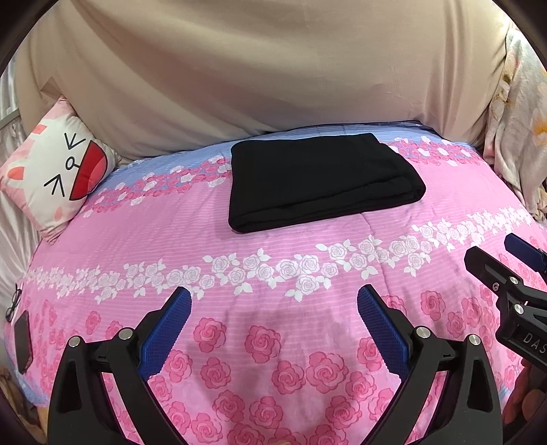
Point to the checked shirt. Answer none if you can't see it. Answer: none
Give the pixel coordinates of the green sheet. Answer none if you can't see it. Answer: none
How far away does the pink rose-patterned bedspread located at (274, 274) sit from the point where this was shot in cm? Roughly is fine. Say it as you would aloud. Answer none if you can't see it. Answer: Twenty-three centimetres
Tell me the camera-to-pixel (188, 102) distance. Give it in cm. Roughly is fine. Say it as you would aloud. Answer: Thirty-nine centimetres
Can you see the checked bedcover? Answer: No
